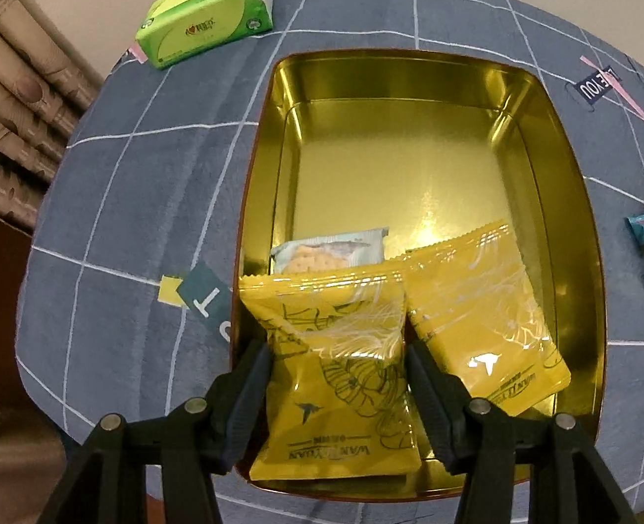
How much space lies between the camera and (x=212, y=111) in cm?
21.8

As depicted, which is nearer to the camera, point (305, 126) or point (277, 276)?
point (277, 276)

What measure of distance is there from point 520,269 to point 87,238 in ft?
1.033

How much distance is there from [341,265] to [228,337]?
8.2cm

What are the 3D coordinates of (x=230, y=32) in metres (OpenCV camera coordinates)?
(-0.095, -0.228, 0.230)

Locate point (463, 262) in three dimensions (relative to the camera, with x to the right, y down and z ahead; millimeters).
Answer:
(67, 0, 133)

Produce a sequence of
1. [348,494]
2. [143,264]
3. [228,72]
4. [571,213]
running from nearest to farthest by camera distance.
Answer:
[348,494], [571,213], [143,264], [228,72]

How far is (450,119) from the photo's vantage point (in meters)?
0.186

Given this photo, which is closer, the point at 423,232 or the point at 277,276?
the point at 277,276

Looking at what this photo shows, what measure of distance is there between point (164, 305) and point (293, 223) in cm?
10.1

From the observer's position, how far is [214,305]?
0.175 m

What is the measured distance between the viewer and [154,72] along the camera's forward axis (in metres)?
0.254

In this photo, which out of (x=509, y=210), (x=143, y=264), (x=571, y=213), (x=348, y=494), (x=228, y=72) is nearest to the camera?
(x=348, y=494)

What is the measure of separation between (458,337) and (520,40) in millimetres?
322

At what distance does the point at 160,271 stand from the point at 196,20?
0.238m

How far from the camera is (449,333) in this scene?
12.0 cm

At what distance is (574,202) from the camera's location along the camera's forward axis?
12.4cm

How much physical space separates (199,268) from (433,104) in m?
0.199

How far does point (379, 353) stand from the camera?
109 mm

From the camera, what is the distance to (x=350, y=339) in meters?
0.113

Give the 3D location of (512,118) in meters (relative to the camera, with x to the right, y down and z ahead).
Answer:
(0.144, -0.111, 0.179)

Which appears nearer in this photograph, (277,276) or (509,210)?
(277,276)

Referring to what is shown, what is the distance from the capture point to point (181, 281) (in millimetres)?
182
